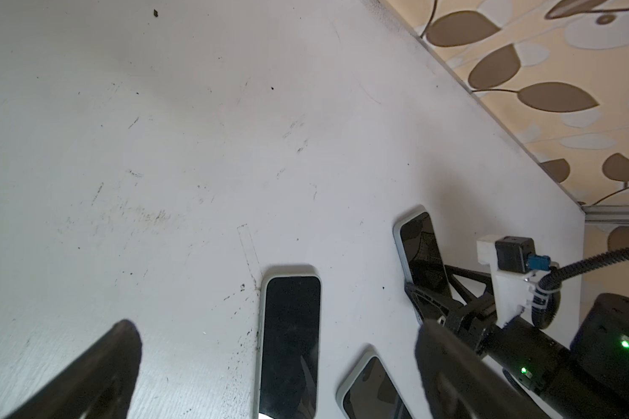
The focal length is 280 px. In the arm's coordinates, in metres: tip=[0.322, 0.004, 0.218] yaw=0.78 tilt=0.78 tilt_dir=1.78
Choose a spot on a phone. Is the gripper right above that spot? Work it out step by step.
Phone: pixel (290, 295)
Spot straight below the gripper: (175, 267)
Offset right in the picture ≈ 0.121 m
Offset up in the picture ≈ -0.033 m
Picture right, in the arm's axes = (cos(yaw), sin(yaw)) = (cos(0.78), sin(0.78)) = (0.711, 0.703)
Picture up, in the arm's axes = (-sin(yaw), cos(yaw)) = (-0.703, 0.711)
Move = offset right · picture right + offset up · picture up = 0.121 · (0.711, 0.703) + (-0.033) · (-0.703, 0.711) = (0.109, 0.062) m
Goal = tip + move = (0.322, 0.004) + (0.109, 0.062) = (0.431, 0.066) m
Distance to move = √(0.109² + 0.062²) = 0.125 m
Lined up (within 0.02 m)? 0.125 ≥ 0.02, so no
